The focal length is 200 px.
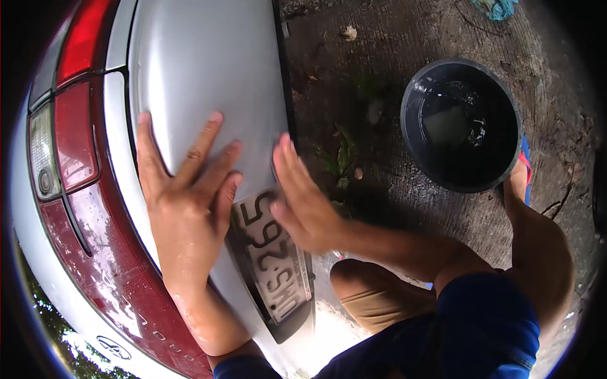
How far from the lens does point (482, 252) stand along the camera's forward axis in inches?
18.29

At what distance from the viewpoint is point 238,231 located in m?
0.303

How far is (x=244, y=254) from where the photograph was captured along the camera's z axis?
32.0 centimetres

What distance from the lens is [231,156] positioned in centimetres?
19.5

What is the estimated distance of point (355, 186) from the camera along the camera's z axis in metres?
0.771

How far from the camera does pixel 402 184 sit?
632 mm

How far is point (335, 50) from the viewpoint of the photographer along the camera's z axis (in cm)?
57.8

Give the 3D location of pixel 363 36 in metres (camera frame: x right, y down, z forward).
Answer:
(0.181, -0.531, 0.481)

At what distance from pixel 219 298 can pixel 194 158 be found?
194mm

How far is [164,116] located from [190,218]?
141 millimetres

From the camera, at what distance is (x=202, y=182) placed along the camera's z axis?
6.30 inches

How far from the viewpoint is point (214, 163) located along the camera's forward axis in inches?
6.99

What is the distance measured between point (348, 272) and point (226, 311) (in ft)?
1.483

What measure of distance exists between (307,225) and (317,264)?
98.1 centimetres

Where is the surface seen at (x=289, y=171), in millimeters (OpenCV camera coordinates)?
(-30, -31, 276)

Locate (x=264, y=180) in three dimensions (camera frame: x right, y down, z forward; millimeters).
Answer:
(-63, -18, 265)
